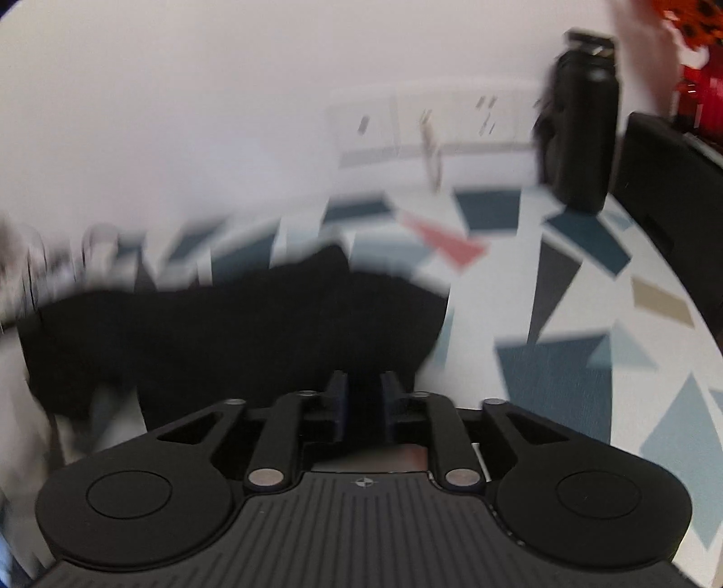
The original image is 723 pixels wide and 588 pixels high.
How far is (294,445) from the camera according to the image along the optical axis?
0.222ft

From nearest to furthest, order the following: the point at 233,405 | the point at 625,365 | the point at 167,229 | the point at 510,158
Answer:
the point at 233,405 < the point at 625,365 < the point at 510,158 < the point at 167,229

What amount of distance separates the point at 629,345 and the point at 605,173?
0.23 m

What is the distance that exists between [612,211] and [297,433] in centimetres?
49.4

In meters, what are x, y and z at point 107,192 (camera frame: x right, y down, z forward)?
(-0.465, -0.199, 0.451)

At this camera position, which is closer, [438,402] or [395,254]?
[438,402]

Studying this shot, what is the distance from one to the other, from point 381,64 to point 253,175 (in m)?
0.24

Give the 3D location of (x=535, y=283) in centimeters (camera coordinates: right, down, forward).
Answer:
(16.8, -1.9, 30.3)

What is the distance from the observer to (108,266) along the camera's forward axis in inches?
19.45

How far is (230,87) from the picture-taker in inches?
13.89

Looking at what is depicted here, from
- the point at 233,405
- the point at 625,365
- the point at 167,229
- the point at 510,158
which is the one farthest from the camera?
the point at 167,229

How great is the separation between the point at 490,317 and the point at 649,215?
0.992 feet

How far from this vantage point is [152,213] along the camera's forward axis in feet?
1.60

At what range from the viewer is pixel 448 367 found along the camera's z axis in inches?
10.24

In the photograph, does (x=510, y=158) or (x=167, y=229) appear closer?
(x=510, y=158)

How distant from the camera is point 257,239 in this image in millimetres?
439

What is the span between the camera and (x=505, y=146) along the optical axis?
40.0 centimetres

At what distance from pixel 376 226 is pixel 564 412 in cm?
29.9

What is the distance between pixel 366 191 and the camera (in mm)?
462

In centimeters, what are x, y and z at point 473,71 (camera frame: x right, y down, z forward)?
(13.5, -29.0, 33.3)

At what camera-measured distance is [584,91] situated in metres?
0.26

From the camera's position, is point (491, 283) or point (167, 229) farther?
point (167, 229)

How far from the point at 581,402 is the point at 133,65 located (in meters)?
0.66
